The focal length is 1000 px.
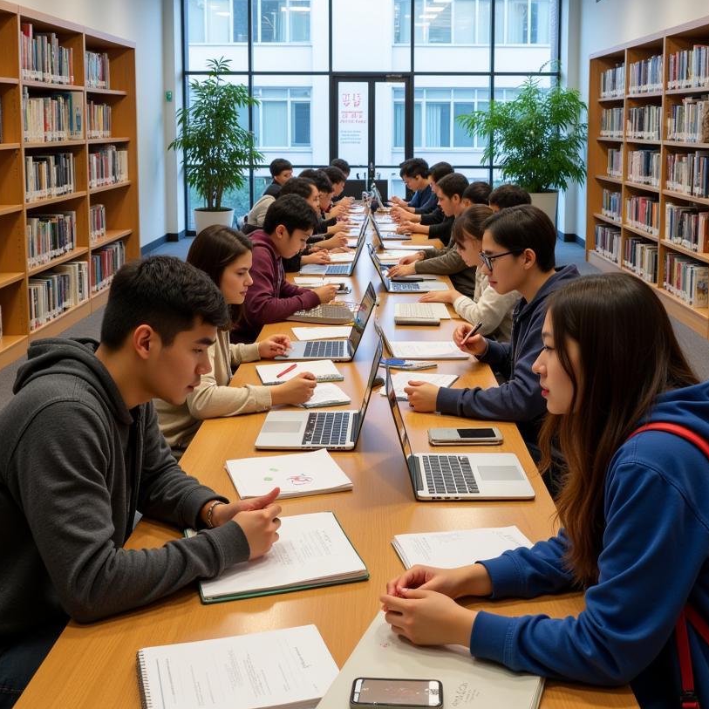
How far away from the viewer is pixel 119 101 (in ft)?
29.0

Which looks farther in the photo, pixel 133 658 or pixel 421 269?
pixel 421 269

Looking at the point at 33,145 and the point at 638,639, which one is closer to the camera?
the point at 638,639

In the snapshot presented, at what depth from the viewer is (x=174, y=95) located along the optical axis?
12264mm

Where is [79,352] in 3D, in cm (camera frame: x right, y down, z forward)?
(-46, 0, 169)

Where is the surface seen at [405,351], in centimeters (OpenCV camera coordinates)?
(17, -1, 344)

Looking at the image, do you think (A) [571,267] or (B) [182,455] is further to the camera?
(A) [571,267]

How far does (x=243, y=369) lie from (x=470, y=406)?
35.1 inches

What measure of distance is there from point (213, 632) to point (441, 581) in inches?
13.9

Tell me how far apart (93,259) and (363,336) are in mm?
4710

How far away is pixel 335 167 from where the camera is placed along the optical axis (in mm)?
10161

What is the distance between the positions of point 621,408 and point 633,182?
300 inches

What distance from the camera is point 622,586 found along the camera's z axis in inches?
51.2

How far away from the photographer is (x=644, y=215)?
8.34 metres

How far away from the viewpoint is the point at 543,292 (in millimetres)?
2857

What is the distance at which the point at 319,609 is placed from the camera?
1588 mm

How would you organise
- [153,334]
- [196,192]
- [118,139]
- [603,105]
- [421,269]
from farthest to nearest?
[196,192]
[603,105]
[118,139]
[421,269]
[153,334]

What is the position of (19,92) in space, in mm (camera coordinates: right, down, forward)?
(-2012, -1578, 5974)

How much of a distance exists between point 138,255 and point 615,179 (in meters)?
4.49

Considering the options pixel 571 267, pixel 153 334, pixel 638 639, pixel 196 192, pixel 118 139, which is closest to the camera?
pixel 638 639

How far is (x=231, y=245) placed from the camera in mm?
3167

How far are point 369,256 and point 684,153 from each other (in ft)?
9.34

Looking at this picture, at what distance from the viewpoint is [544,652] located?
4.43ft
